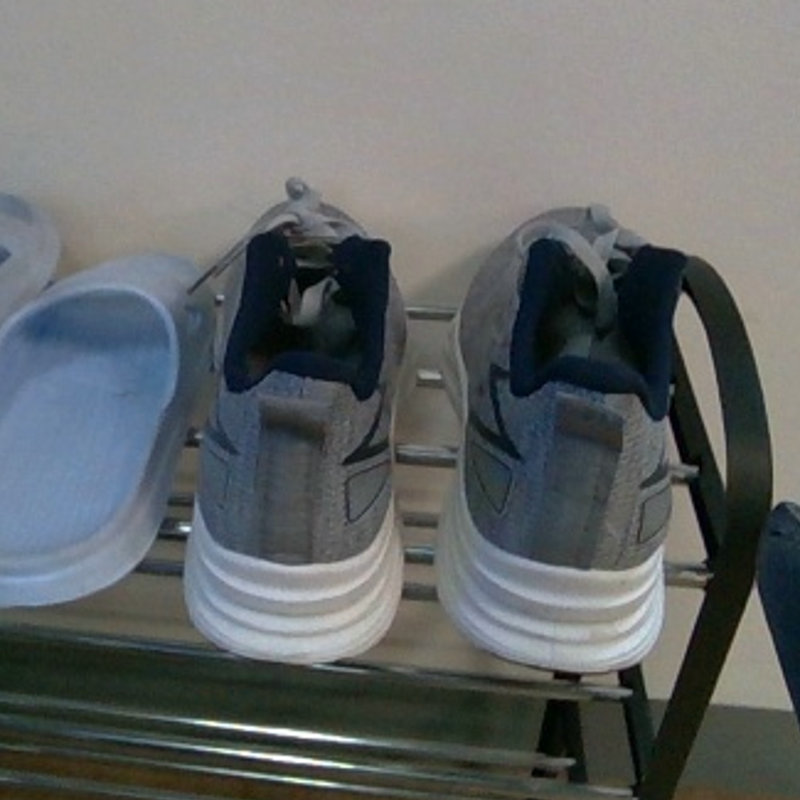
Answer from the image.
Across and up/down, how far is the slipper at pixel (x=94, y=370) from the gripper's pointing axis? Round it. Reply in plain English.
To center the slipper at pixel (x=94, y=370) on the tool axis, the gripper moves 10 cm left and 22 cm down.

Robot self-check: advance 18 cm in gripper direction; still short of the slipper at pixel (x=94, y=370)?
Yes

